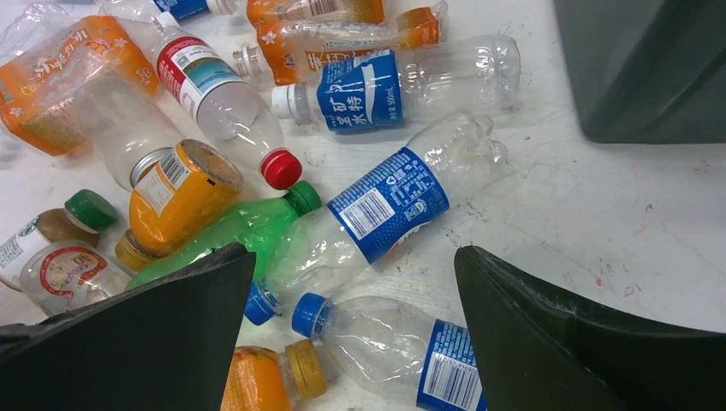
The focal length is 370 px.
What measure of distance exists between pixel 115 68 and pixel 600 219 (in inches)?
18.25

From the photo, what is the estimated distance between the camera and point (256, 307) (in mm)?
266

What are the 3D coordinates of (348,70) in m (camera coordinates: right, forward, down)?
(-0.010, 0.314, -0.114)

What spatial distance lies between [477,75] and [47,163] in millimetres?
464

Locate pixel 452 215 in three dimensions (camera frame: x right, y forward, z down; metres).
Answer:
(0.077, 0.311, 0.009)

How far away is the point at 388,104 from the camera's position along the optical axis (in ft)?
1.007

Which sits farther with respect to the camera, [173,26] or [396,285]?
[173,26]

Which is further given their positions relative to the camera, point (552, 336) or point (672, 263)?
point (672, 263)

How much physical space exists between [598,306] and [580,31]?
0.295 meters

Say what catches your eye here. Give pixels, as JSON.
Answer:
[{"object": "green bottle", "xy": [231, 235]}, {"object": "clear blue-label bottle", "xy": [389, 205]}]

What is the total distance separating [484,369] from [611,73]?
0.230 metres

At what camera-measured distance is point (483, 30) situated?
376mm

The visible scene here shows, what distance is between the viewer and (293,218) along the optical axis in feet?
1.008

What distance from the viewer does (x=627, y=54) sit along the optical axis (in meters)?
0.223

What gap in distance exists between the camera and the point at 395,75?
29.9cm

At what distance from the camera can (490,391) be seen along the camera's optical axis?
0.365ft

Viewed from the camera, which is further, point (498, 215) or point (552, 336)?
point (498, 215)

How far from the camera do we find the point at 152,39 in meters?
0.393
